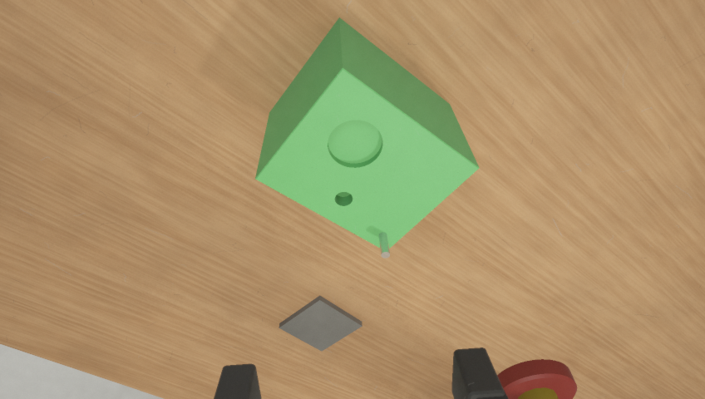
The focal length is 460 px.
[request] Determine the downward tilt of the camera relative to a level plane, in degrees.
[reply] about 52°
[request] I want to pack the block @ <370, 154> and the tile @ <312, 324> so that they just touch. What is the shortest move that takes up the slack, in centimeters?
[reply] about 14 cm
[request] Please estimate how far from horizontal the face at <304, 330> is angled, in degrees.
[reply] about 0°
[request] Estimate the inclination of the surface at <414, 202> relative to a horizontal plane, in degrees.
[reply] about 0°
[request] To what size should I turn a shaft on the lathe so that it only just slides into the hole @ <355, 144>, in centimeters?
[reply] about 3 cm
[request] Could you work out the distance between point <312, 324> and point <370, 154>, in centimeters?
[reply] about 24 cm
